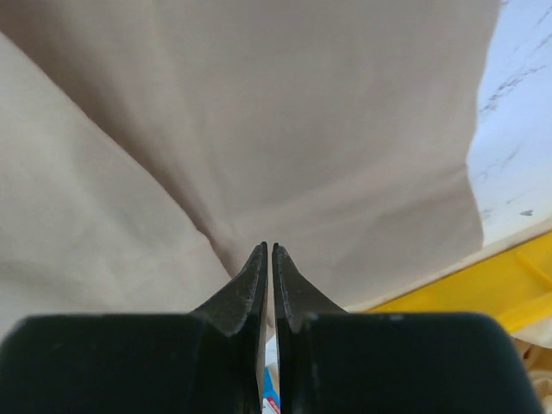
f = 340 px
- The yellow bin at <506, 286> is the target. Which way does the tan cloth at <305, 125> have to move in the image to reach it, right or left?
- Right.
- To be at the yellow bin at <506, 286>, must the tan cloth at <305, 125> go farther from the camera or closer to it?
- Farther.
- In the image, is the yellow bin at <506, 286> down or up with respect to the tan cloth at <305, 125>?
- Down.
